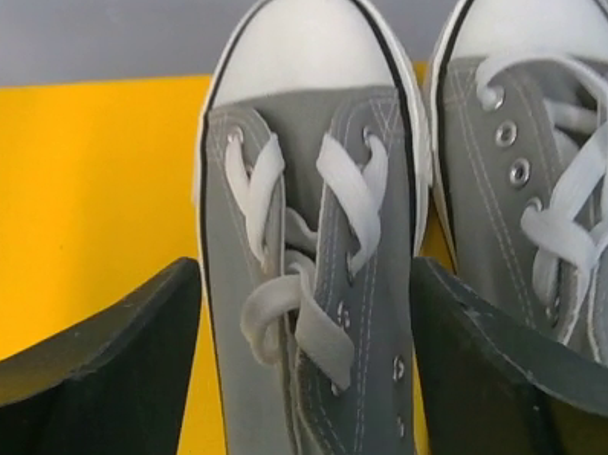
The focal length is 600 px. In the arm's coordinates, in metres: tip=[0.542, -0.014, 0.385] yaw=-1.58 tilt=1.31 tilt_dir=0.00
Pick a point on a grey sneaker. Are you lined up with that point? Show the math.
Grey sneaker: at (549, 145)
Going straight down, the gripper lands at: (306, 281)
Error right in the image ≈ 0.074 m
Error up in the image ≈ 0.045 m
Image right, in the arm's axes = (cos(yaw), sin(yaw)) = (cos(-1.58), sin(-1.58)) = (-0.009, -1.000)
Image up, in the arm's axes = (-sin(yaw), cos(yaw)) = (1.000, -0.009)
Move = error right × image right + error up × image up = 0.074 × (-0.009, -1.000) + 0.045 × (1.000, -0.009) = (0.044, -0.074) m
Target = tip + move = (0.542, -0.014) + (0.044, -0.074) = (0.586, -0.088) m
Distance to move = √(0.044² + (-0.074)²) = 0.086 m
Lined up (within 0.02 m)? 0.086 ≥ 0.02, so no
